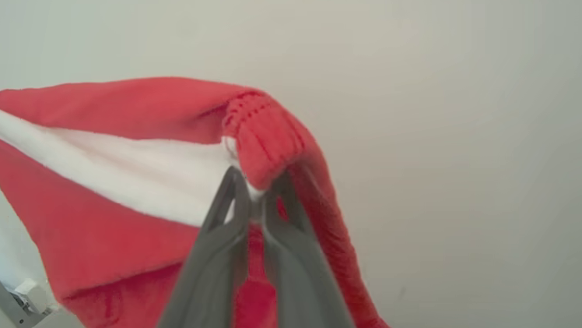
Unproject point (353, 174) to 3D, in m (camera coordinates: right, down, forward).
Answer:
(0.069, 0.012, 0.417)

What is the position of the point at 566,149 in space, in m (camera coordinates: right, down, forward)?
(0.218, -0.012, 0.306)

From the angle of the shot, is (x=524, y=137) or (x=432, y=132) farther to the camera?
(x=432, y=132)

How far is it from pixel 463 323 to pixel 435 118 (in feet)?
0.797

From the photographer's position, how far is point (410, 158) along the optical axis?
0.376 meters

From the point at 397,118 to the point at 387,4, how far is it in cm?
10.3

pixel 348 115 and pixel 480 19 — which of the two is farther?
pixel 348 115

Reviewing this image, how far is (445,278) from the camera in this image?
41.5cm

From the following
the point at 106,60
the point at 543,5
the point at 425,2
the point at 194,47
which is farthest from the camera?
the point at 106,60

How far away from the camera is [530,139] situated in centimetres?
31.6

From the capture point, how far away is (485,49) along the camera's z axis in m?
0.305

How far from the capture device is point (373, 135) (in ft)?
1.264

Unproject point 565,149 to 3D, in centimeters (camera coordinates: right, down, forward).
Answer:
(21.7, -1.1, 30.6)

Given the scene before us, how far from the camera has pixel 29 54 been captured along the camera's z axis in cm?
57.5

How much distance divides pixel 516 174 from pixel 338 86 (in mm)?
176

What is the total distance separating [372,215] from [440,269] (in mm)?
91

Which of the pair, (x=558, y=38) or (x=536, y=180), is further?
(x=536, y=180)

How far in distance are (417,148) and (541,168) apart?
100mm

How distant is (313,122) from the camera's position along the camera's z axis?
41.2cm

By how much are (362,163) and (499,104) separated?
139 mm

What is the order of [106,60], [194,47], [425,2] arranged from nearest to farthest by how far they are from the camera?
[425,2]
[194,47]
[106,60]

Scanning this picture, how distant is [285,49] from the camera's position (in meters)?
0.394

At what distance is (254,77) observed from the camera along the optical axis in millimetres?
424
